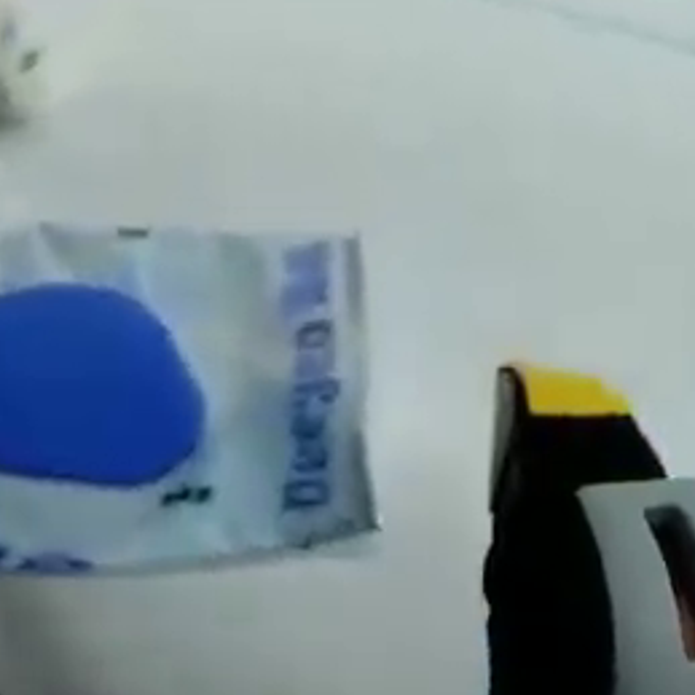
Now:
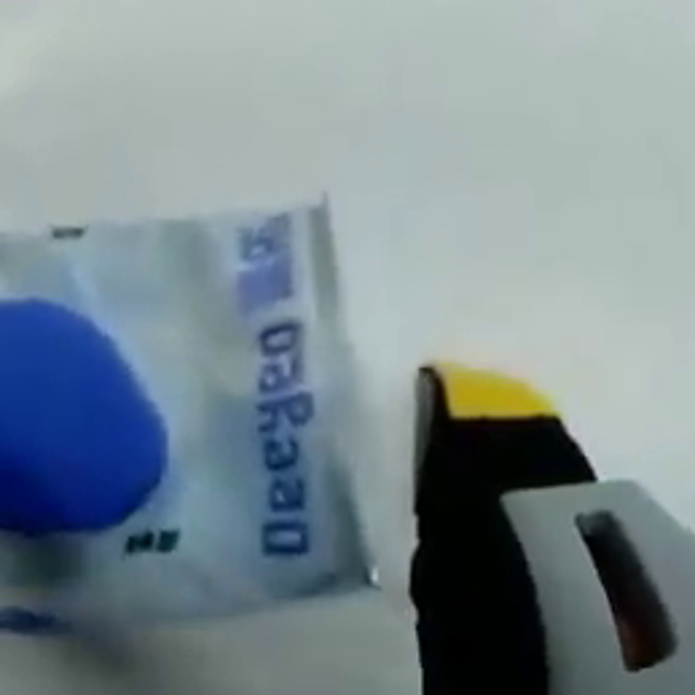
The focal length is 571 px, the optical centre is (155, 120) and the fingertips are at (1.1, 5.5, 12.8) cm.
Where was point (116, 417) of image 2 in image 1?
[162, 393]
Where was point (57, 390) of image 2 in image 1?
[108, 366]
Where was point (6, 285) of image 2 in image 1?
[70, 272]
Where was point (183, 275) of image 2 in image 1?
[235, 280]
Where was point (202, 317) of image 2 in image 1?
[249, 316]
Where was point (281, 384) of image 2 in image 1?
[315, 371]
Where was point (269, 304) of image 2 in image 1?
[307, 309]
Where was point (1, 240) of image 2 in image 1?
[67, 231]
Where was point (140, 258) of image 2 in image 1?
[197, 262]
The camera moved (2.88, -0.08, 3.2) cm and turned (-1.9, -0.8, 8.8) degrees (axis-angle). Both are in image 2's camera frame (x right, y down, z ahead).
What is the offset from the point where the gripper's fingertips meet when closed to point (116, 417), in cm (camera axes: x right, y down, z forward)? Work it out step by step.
In image 1: (162, 393)
Lens distortion: too large to triangulate
Estimated depth ≈ 13.5 cm
Right of the camera ≈ -1.0 cm
Down from the camera ≈ 7.8 cm
From the fingertips = (right, down, depth) - fingertips = (-1.0, 7.8, 13.5) - (1.1, 5.5, 12.8) = (-2.1, 2.3, 0.7) cm
Between the fingers? no
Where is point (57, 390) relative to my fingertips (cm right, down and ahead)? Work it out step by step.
In image 1: (108, 366)
Lens distortion: too large to triangulate
Estimated depth ≈ 14.6 cm
Right of the camera ≈ -2.8 cm
Down from the camera ≈ 7.6 cm
From the fingertips = (right, down, depth) - fingertips = (-2.8, 7.6, 14.6) - (1.1, 5.5, 12.8) = (-3.9, 2.1, 1.8) cm
Between the fingers? no
